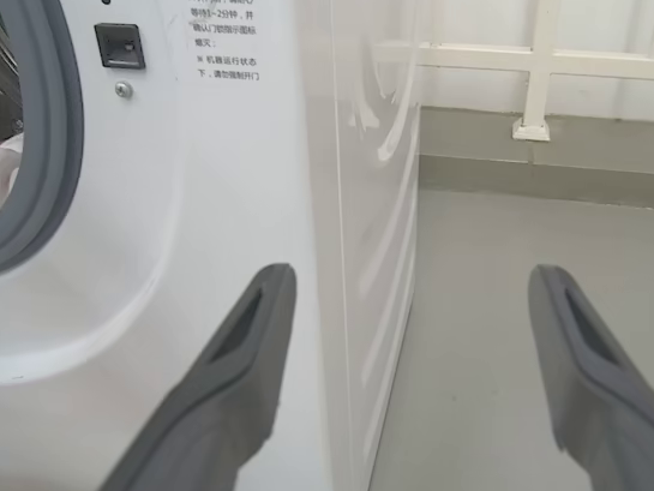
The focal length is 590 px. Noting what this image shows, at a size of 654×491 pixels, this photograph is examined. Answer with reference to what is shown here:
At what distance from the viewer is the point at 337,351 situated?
38.7 cm

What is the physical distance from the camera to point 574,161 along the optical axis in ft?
3.518

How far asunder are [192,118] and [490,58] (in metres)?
0.979

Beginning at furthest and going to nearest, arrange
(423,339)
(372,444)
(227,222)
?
1. (423,339)
2. (372,444)
3. (227,222)

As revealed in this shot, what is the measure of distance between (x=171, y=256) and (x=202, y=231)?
1.13 inches

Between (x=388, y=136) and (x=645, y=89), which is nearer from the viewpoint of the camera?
(x=388, y=136)

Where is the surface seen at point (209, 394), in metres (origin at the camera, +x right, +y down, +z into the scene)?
(-0.015, 0.019, 0.080)

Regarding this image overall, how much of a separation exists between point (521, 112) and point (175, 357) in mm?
1067

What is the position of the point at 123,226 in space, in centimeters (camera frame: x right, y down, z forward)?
(-11.9, -1.2, 35.9)

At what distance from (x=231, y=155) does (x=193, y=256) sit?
70 mm

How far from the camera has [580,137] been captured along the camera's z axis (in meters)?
1.170

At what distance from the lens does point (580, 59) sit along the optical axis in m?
1.086

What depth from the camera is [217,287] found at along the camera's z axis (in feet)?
1.118

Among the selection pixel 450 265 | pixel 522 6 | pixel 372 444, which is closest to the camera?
pixel 372 444

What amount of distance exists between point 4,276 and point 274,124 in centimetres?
24.4

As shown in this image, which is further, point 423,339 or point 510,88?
point 510,88

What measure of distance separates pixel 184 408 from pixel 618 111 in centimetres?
136.1

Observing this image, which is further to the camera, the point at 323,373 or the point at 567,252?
the point at 567,252

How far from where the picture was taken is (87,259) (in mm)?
382

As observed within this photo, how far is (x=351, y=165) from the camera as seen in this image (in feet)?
1.195

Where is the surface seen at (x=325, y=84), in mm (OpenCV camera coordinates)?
(-1, -82, 297)

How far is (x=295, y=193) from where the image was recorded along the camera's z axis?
0.295m

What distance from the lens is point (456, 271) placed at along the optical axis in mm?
919
